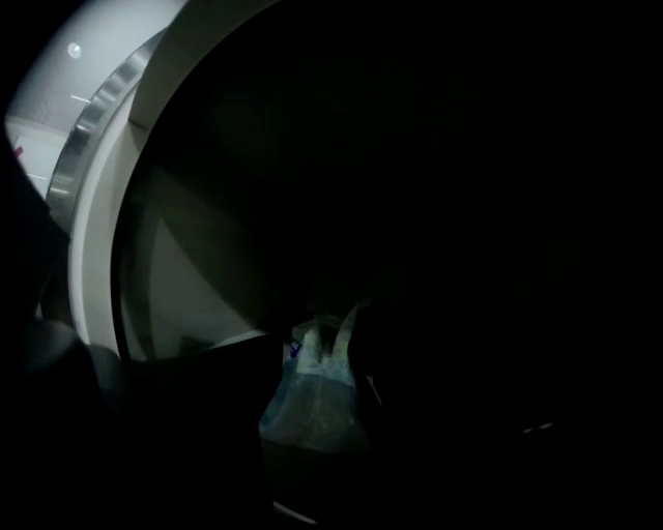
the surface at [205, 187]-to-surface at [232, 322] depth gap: 2.5 inches.
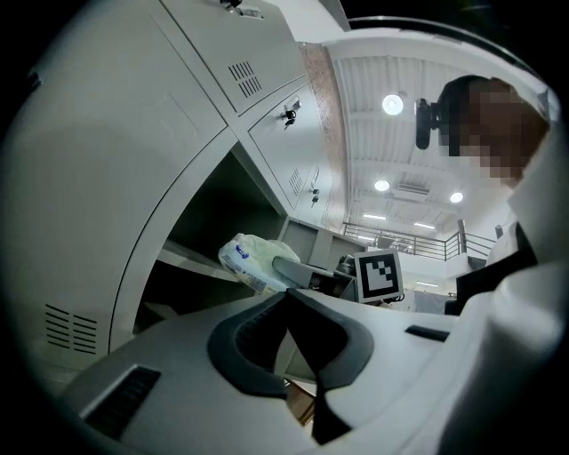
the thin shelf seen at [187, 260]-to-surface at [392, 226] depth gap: 170.6 inches.
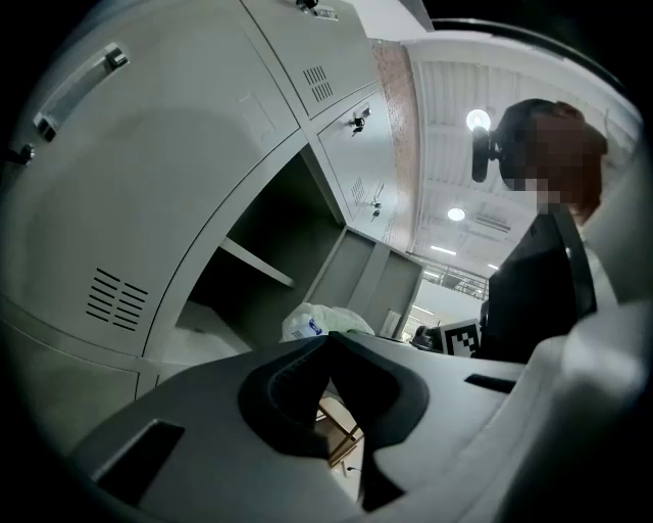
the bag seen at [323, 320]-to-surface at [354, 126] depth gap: 3.8 inches.
